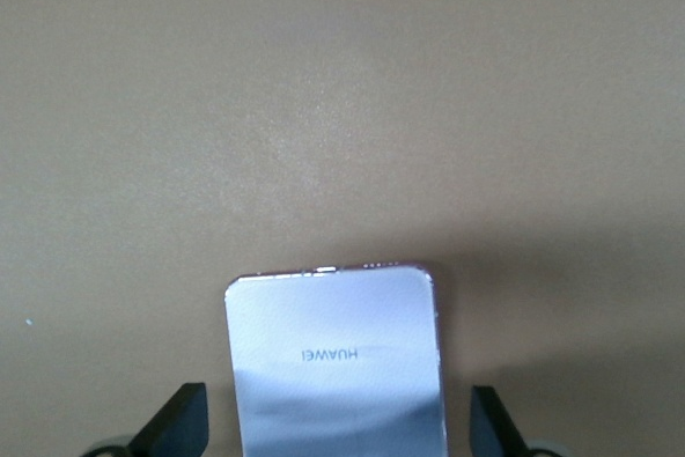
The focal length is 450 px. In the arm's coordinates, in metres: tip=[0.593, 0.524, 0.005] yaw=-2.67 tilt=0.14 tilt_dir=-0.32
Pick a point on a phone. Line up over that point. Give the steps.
Phone: at (337, 382)
Going straight down, the gripper lands at: (343, 397)
Gap right in the picture ≈ -0.001 m
Gap up in the picture ≈ 0.009 m
Picture right, in the arm's axes = (cos(yaw), sin(yaw)) = (cos(-2.67), sin(-2.67)) = (-0.891, -0.454)
Picture up, in the arm's axes = (-sin(yaw), cos(yaw)) = (0.454, -0.891)
Move = gap right × picture right + gap up × picture up = -0.001 × (-0.891, -0.454) + 0.009 × (0.454, -0.891) = (0.005, -0.008) m
Target = tip + move = (0.593, 0.524) + (0.005, -0.008) = (0.598, 0.516) m
Distance to move = √(0.005² + (-0.008)²) = 0.009 m
Lined up before the move (within 0.02 m)? 0.009 < 0.02, so yes
